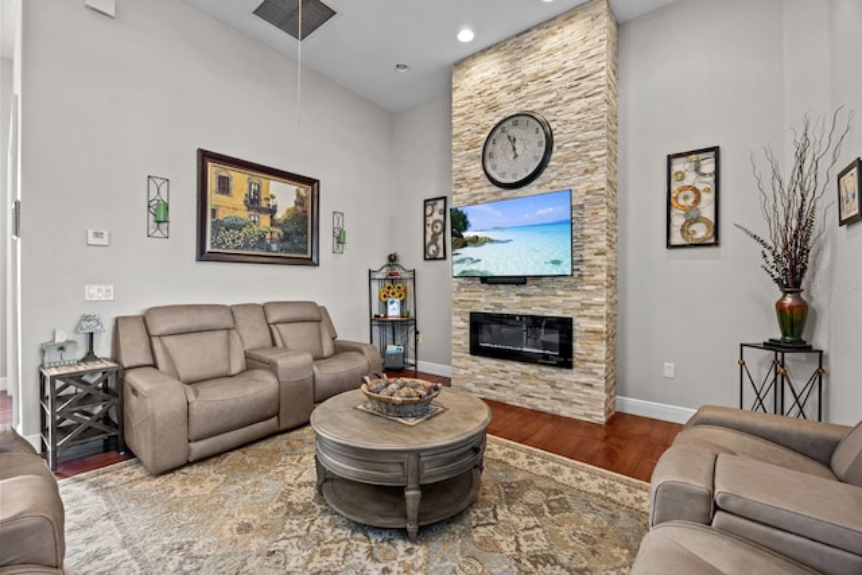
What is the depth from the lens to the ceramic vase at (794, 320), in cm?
250.0
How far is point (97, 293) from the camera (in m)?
2.79
